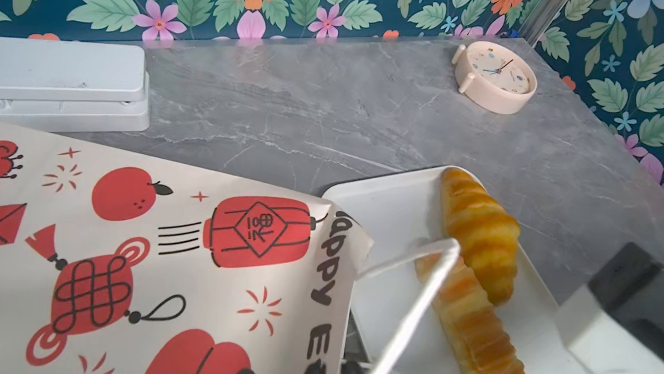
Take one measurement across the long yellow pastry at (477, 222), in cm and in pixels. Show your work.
Actual size ~ 13.2 cm
Opposite edges: (445, 172), (514, 278)
Size in pixels = sqrt((514 - 445)**2 + (278 - 172)**2) = 126 px
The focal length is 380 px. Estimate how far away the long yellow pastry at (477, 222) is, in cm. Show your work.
Depth = focal length * actual size / size in pixels = 380 * 13.2 / 126 = 39.8 cm
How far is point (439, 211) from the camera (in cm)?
43.8
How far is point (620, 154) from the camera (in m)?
0.616
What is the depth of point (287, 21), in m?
0.568
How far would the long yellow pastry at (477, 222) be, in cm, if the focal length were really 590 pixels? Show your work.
Depth = focal length * actual size / size in pixels = 590 * 13.2 / 126 = 61.8 cm
